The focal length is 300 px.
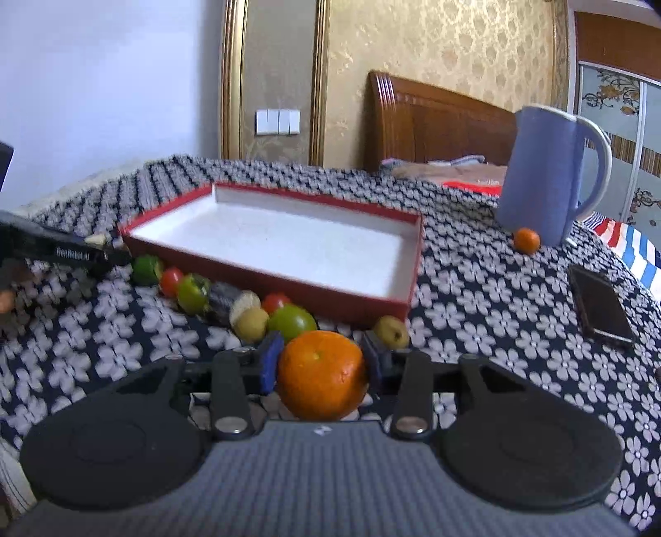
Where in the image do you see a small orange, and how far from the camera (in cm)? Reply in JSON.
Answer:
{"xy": [527, 240], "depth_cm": 37.4}

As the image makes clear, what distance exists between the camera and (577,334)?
0.224 metres

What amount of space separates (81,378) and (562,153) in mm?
645

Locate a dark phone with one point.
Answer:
(599, 306)

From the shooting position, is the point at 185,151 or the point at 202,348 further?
the point at 185,151

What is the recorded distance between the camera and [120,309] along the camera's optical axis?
0.225 metres

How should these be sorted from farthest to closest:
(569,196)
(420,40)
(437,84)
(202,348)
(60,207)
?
(437,84) > (420,40) > (60,207) > (569,196) > (202,348)

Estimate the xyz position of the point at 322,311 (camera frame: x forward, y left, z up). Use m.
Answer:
(0.246, -0.001, -0.040)

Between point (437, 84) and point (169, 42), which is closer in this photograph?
point (169, 42)

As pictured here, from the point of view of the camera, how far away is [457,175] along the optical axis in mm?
1179

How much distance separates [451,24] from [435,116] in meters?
0.626

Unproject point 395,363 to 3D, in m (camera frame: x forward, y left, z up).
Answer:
(0.095, -0.024, -0.033)

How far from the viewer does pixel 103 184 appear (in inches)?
24.66

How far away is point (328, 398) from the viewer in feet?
0.322

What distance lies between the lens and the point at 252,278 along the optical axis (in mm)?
254

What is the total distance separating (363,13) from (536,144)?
112.3cm

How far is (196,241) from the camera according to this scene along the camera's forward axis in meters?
0.357

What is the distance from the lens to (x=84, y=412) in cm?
4.8

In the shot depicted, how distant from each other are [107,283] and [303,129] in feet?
3.451

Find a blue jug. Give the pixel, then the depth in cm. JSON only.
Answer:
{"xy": [541, 174], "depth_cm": 39.3}
